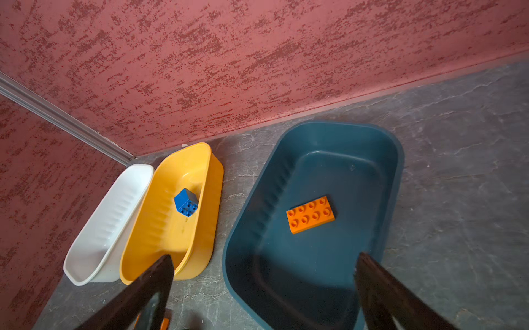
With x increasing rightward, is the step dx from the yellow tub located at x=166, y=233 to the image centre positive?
yes
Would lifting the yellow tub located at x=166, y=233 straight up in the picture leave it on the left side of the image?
yes
